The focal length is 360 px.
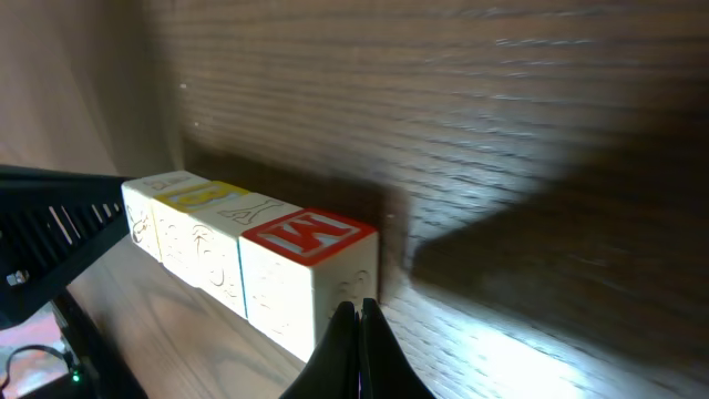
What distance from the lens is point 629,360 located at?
0.240ft

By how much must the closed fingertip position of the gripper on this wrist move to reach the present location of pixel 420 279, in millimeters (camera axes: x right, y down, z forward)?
(20, -12, 8)

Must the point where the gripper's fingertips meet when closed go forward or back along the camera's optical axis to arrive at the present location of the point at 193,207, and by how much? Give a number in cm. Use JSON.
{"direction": "forward", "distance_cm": 3.2}

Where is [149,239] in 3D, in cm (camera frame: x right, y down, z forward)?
(-8.4, 1.7, 14.8)

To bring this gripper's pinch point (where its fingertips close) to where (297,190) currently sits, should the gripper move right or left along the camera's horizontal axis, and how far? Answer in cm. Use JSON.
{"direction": "left", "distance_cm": 1.9}

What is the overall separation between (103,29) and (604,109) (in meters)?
0.242

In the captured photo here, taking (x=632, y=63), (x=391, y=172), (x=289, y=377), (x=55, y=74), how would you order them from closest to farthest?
(x=632, y=63) < (x=391, y=172) < (x=289, y=377) < (x=55, y=74)

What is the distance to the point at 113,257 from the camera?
311mm

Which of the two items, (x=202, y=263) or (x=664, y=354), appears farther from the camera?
(x=202, y=263)

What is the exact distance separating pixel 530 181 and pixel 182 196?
4.68 inches

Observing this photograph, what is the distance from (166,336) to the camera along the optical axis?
0.271m

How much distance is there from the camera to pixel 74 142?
29.6 centimetres

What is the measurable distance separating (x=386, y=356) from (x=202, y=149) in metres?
0.133

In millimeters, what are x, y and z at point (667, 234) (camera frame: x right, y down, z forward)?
(57, 7, 64)

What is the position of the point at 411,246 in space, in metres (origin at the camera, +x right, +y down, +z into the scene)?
(0.017, 0.014, 0.101)

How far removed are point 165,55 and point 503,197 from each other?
6.22 inches

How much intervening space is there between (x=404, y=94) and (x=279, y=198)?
65mm

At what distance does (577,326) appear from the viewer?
0.255 feet

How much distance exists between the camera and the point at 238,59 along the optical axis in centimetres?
12.9

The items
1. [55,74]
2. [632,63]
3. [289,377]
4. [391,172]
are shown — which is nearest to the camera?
[632,63]

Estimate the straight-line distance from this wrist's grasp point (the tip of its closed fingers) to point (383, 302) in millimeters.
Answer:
22

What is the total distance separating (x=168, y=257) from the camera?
139mm

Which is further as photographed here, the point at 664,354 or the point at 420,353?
the point at 420,353

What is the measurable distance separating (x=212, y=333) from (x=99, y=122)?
0.162 metres

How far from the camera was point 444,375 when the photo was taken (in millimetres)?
105

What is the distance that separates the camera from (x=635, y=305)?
70mm

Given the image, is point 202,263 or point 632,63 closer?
point 632,63
